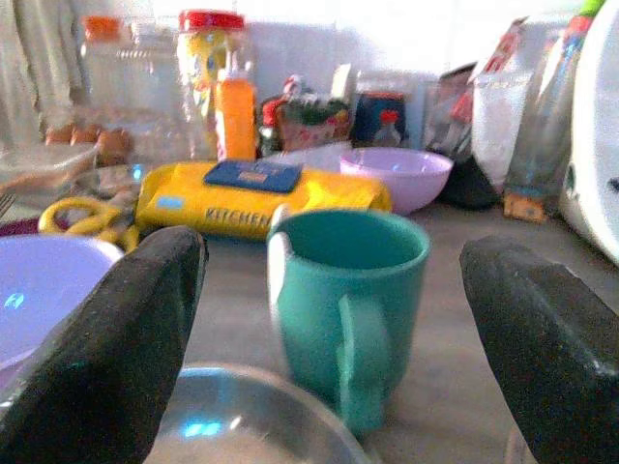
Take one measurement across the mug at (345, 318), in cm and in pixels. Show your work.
Actual size: about 7.3 cm
Edges: (269, 304), (412, 332)
Apparent size = sqrt((412 - 269)^2 + (332 - 304)^2) = 146 px
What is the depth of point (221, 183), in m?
0.390
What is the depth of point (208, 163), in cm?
43.7
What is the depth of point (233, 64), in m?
0.511
